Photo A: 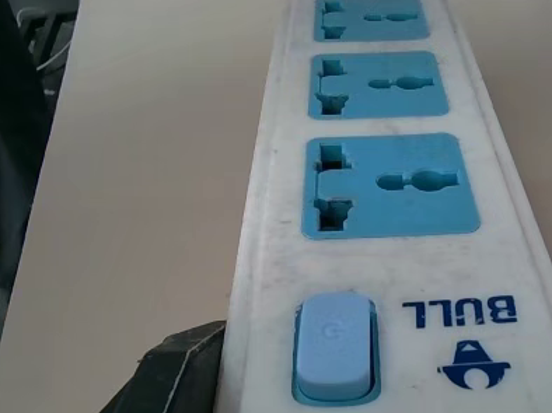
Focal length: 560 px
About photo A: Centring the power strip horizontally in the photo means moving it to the left.
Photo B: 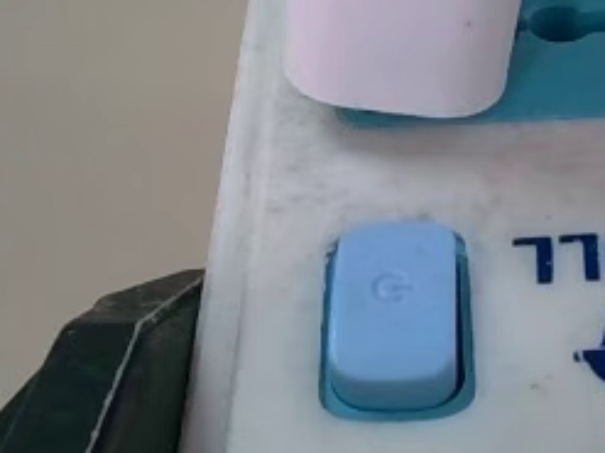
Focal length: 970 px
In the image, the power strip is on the right.
